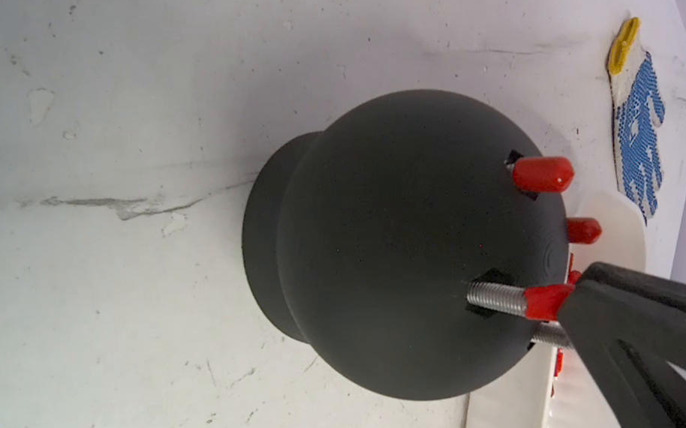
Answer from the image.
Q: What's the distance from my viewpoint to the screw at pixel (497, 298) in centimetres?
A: 15.0
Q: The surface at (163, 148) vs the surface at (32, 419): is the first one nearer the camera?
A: no
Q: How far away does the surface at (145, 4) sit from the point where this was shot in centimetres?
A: 20.3
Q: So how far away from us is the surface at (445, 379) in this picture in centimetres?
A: 16.8
